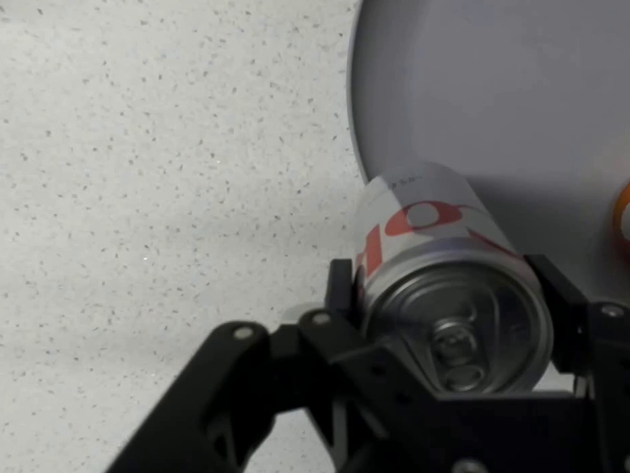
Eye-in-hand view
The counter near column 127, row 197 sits 28.7 cm from the camera.
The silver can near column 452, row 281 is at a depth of 13.6 cm.
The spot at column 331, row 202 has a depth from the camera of 28.0 cm.
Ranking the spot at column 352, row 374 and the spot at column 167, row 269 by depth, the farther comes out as the spot at column 167, row 269.
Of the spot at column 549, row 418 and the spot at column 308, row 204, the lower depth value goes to the spot at column 549, row 418.
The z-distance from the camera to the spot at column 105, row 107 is 27.1 cm.
